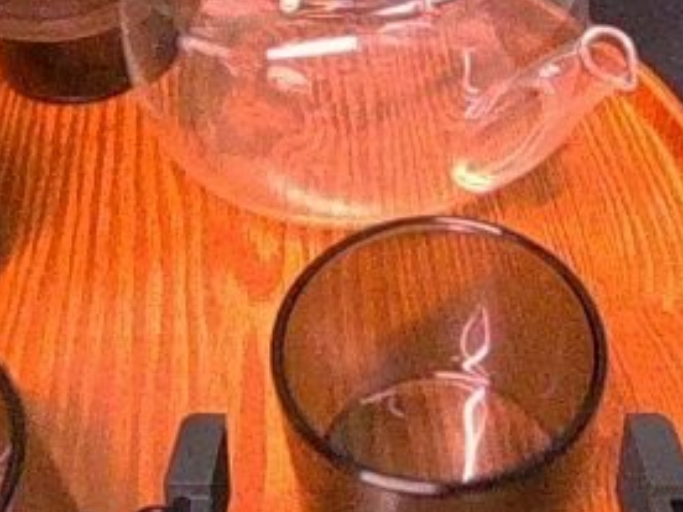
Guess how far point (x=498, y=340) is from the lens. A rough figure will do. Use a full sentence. From the lens, point (x=498, y=340) is about 24 cm away.
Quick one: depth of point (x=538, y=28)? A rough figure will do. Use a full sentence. Looking through the camera, point (x=538, y=28) is about 25 cm away.
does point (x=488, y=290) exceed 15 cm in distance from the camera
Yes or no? Yes
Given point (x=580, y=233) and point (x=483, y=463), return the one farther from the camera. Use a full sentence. Between point (x=580, y=233) and point (x=483, y=463), the one lying at greater depth is point (x=580, y=233).
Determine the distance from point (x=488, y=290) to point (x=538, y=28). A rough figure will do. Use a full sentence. Measured in 3D, the distance from point (x=488, y=290) to point (x=538, y=28) is 7 cm.
